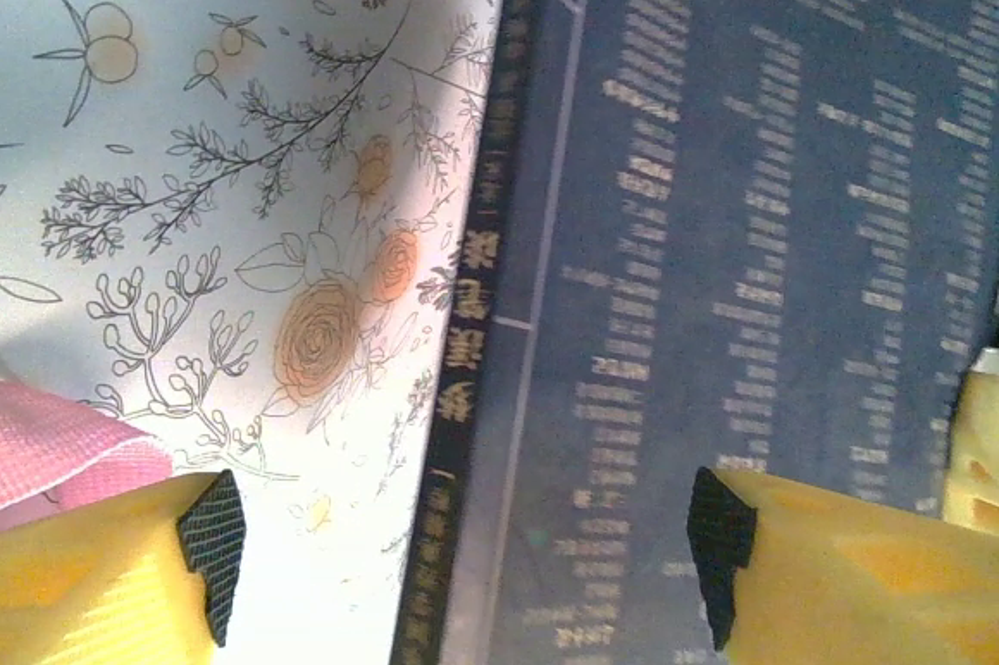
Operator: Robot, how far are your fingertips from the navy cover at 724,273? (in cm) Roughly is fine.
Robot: About 6 cm.
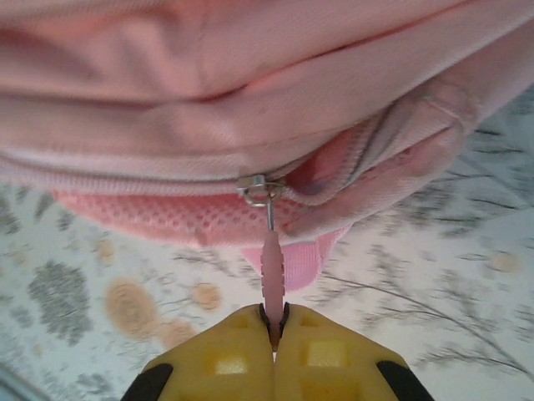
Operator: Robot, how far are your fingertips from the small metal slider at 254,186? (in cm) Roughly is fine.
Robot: About 4 cm.
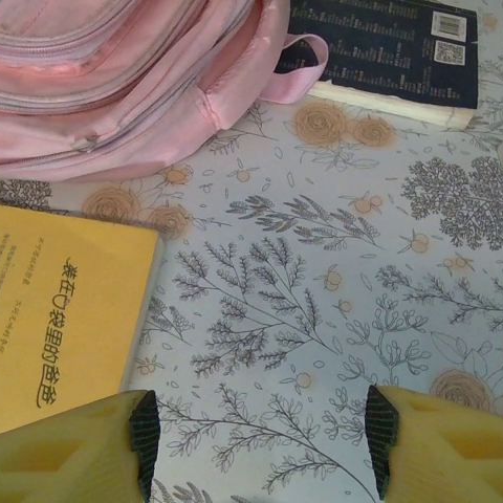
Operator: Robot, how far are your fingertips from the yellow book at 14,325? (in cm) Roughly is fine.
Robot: About 21 cm.
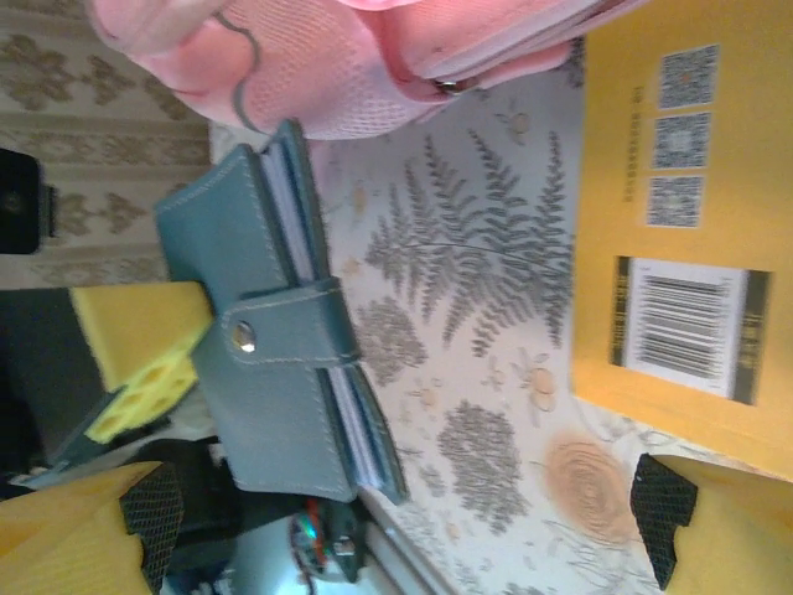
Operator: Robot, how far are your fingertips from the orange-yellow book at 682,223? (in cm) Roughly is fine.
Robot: About 10 cm.
